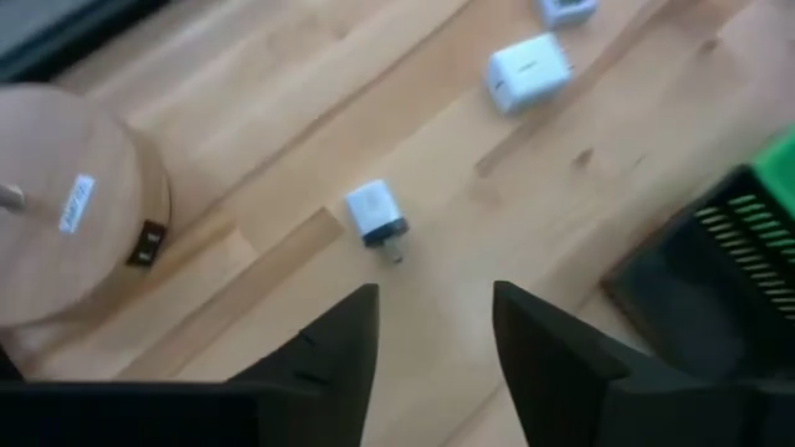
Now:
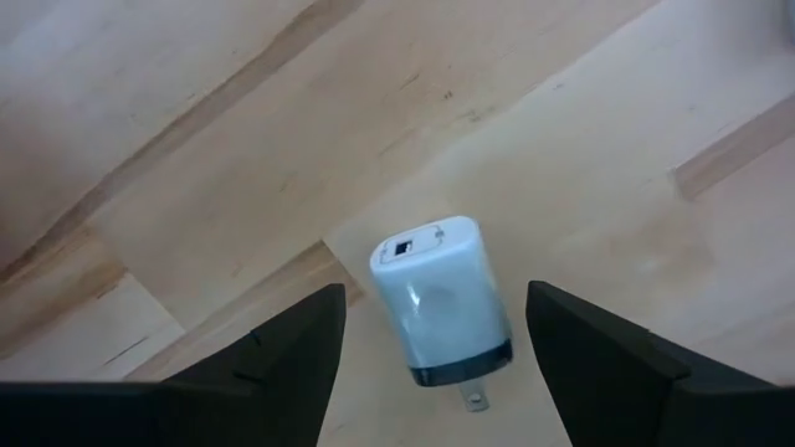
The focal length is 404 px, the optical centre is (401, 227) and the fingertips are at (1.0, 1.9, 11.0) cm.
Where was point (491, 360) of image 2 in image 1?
[395, 228]
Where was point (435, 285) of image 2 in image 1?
[369, 196]
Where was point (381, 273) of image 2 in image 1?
[347, 196]
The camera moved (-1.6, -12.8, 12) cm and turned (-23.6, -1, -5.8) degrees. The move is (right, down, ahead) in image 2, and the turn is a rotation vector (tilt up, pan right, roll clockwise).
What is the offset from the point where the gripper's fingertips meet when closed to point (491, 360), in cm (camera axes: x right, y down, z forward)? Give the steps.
In image 1: (395, 228)
Lens distortion: small
Without the rotation = (395, 228) rotated by (23.6, 1, 5.8) degrees = (411, 52)
Shift in y = 52 − 360 = -308 px
Pixels from centre = 52 − 227 = -175 px
Depth = (focal length × move down − pixels from centre × move ahead) ÷ shift = (404 × (-12.8) − (-175) × 12) ÷ (-308) = (-5171.2 − (-2100)) ÷ (-308) = -3071.2 ÷ (-308) = 10.0 cm
Right of the camera = (x − centre x) × depth ÷ focal length = (491 − 401) × 10.0 ÷ 404 = 2.2 cm
Down from the camera = (y − centre y) × depth ÷ focal length = (360 − 227) × 10.0 ÷ 404 = 3.3 cm
Offset = (right, down, depth) − fingertips = (2.2, 3.3, 10.0) − (1.0, 1.9, 11.0) = (1.2, 1.4, -1.0) cm
Between the fingers? yes
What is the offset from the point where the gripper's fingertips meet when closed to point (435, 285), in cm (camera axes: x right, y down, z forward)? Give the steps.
In image 1: (369, 196)
Lens distortion: small
Without the rotation = (369, 196) rotated by (23.6, 1, 5.8) degrees = (385, 9)
Shift in y = 9 − 285 = -276 px
Pixels from centre = 9 − 227 = -218 px
Depth = (focal length × move down − pixels from centre × move ahead) ÷ shift = (404 × (-12.8) − (-218) × 12) ÷ (-276) = (-5171.2 − (-2616)) ÷ (-276) = -2555.2 ÷ (-276) = 9.3 cm
Right of the camera = (x − centre x) × depth ÷ focal length = (435 − 401) × 9.3 ÷ 404 = 0.8 cm
Down from the camera = (y − centre y) × depth ÷ focal length = (285 − 227) × 9.3 ÷ 404 = 1.3 cm
Offset = (right, down, depth) − fingertips = (0.8, 1.3, 9.3) − (1.0, 1.9, 11.0) = (-0.2, -0.6, -1.7) cm
Between the fingers? maybe
